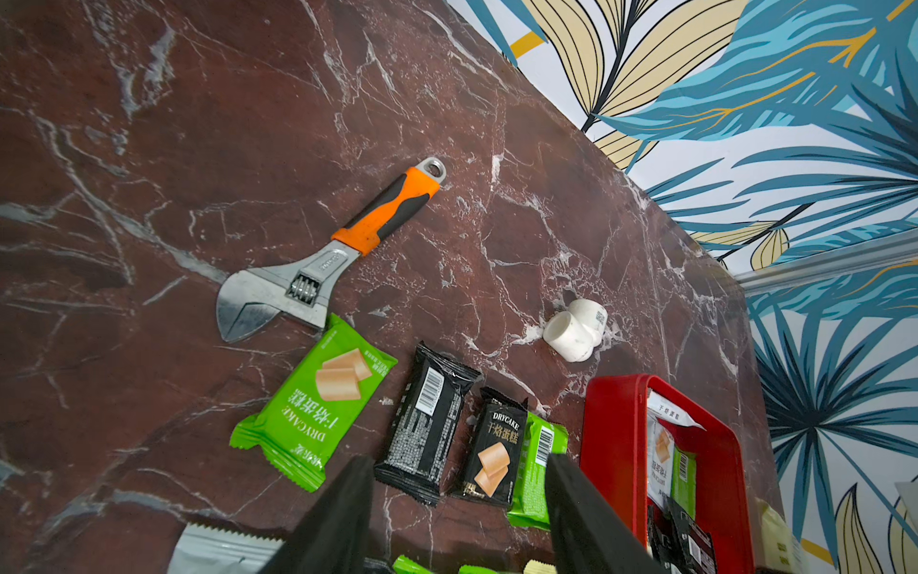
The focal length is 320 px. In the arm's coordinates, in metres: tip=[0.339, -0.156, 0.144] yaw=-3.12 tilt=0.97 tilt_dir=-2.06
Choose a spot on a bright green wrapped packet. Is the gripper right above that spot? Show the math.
Bright green wrapped packet: pixel (318, 402)
Where the gripper would land: (341, 439)
Error right in the image ~ -0.016 m
Error up in the image ~ 0.018 m
Image right, in the arm's axes = (cos(yaw), sin(yaw)) = (cos(-3.12), sin(-3.12)) = (-1.000, -0.022)
Image up, in the arm's axes = (-sin(yaw), cos(yaw)) = (0.022, -1.000)
Move = error right * image right + error up * image up = -0.016 * (-1.000, -0.022) + 0.018 * (0.022, -1.000) = (0.016, -0.018) m
Goal = tip + move = (0.339, -0.156) + (0.016, -0.018) = (0.355, -0.174) m
Length of the move = sqrt(0.016**2 + (-0.018)**2) = 0.024 m
Lined up (within 0.02 m)? 0.024 >= 0.02, so no
